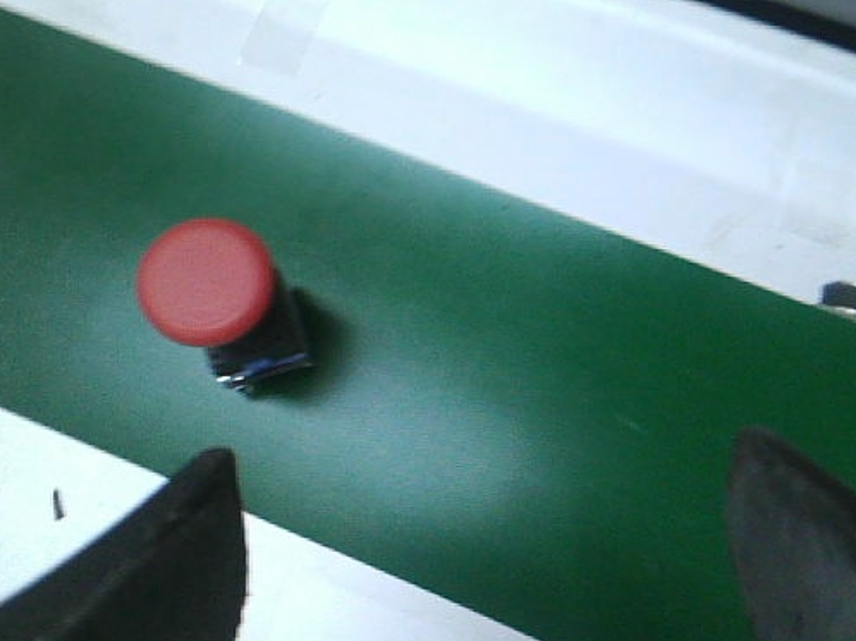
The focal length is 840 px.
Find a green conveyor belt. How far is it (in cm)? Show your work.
Location: (523, 406)
Edges: (380, 568), (516, 200)
Span in pixels = sqrt((516 - 380)^2 + (568 - 200)^2) = 392 px
Physical span: about 13.7 cm
Distance from the camera = focal length * physical span / span in pixels = 840 * 13.7 / 392 = 29.4 cm
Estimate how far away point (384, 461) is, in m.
0.289
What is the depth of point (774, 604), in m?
0.100
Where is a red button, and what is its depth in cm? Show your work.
Location: (205, 280)
Edges: (138, 282), (274, 282)
Span in pixels = 274 - 138 = 136 px
Physical span: about 3.5 cm
Distance from the camera = focal length * physical span / span in pixels = 840 * 3.5 / 136 = 21.6 cm
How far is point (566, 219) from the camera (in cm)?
31.4
